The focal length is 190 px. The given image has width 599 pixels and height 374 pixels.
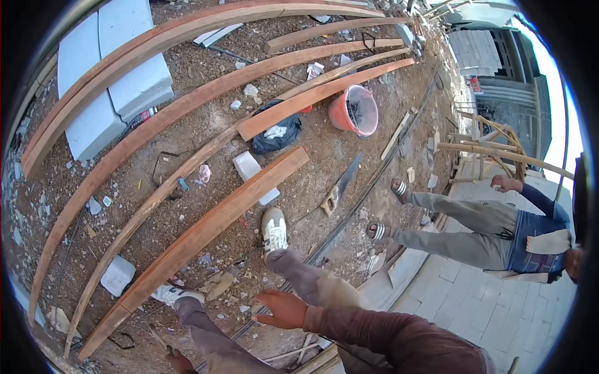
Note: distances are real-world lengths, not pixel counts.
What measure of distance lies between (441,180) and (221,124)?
262.3cm

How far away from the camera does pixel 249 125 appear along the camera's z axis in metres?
0.581

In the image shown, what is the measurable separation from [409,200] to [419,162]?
0.540 metres

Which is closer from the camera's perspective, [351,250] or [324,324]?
[324,324]

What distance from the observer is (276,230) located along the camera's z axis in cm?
78.1

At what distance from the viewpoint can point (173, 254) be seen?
50.6cm

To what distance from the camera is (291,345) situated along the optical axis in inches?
45.74

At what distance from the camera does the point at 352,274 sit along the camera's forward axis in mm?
1278

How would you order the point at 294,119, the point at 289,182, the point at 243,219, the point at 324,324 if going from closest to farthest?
the point at 324,324 → the point at 294,119 → the point at 243,219 → the point at 289,182

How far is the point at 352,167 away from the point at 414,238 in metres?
0.621

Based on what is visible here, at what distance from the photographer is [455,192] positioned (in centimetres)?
218.9

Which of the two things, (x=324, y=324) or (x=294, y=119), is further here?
(x=294, y=119)

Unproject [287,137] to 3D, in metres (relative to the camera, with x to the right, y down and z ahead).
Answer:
(-0.028, -0.243, 0.710)

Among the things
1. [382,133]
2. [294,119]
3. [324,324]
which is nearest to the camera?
[324,324]

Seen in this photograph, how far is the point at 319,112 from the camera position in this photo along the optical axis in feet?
2.756

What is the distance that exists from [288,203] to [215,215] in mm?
367

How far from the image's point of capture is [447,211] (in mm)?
915

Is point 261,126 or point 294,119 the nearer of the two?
point 261,126

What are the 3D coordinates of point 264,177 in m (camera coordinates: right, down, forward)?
(-0.098, -0.076, 0.603)

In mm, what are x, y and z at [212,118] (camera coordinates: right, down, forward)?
(-295, -294, 596)

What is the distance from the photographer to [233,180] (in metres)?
0.707

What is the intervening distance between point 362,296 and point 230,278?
1070 millimetres

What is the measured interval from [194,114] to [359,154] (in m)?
0.857
